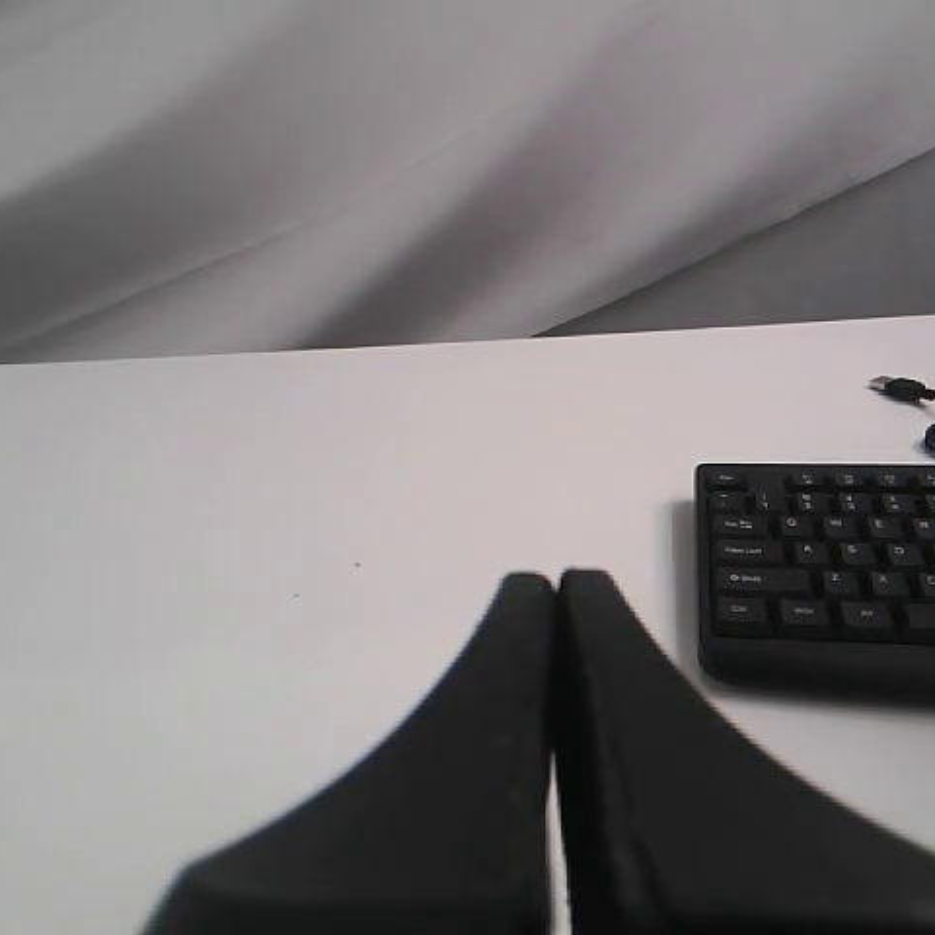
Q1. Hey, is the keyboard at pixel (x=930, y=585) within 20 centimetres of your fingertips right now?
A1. nope

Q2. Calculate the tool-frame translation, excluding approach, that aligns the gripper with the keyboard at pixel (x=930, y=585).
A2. right: 14.7 centimetres / down: 11.8 centimetres

